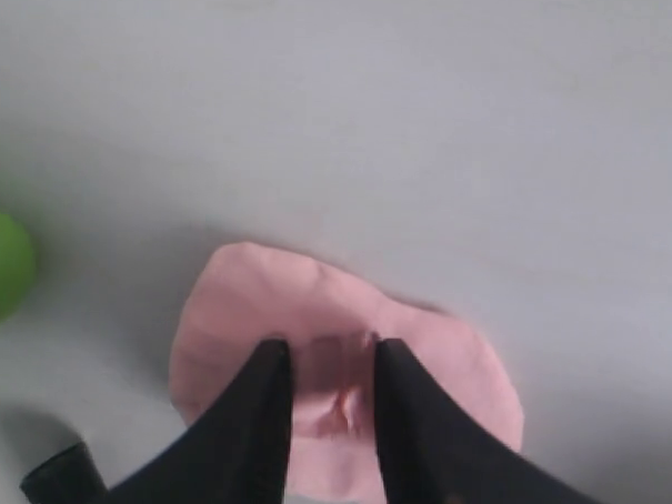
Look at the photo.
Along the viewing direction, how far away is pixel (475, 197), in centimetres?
About 13.2 centimetres

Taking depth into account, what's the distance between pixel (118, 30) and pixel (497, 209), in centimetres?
About 10.3 centimetres

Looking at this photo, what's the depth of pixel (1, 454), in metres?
About 0.153 metres

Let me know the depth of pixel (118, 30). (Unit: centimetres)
About 13.4 centimetres

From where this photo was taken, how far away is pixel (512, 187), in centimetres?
About 13.1 centimetres

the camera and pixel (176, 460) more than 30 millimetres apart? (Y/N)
Y

